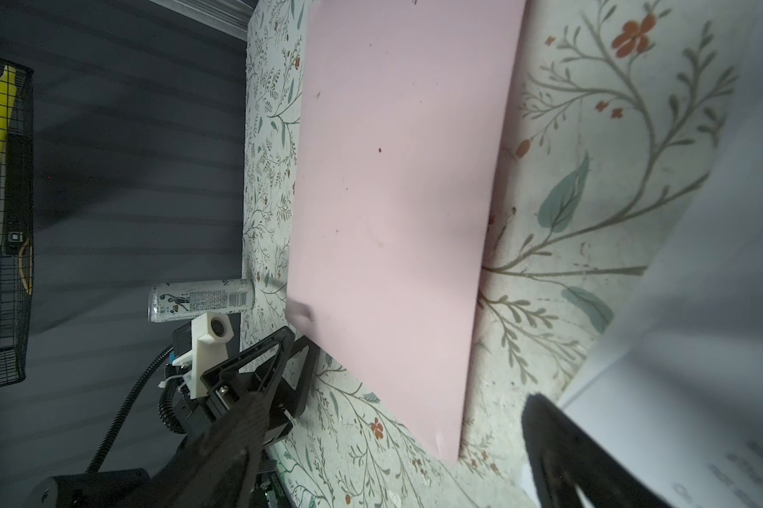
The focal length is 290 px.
Is the files at pixel (732, 350) within reach for the gripper fingertips if they can only go 2.9in in a straight line? True or false?

False.

Pretend the robot grabs the files at pixel (732, 350) and brings it to the folder at pixel (399, 196). Does the gripper carry it left or right in the frame?

Left.

would the folder at pixel (399, 196) travel farther from the camera or closer to it on its way to the files at pixel (732, 350)?

Closer.

To get the folder at pixel (399, 196) onto the files at pixel (732, 350), is the required image direction down or up?

Down.

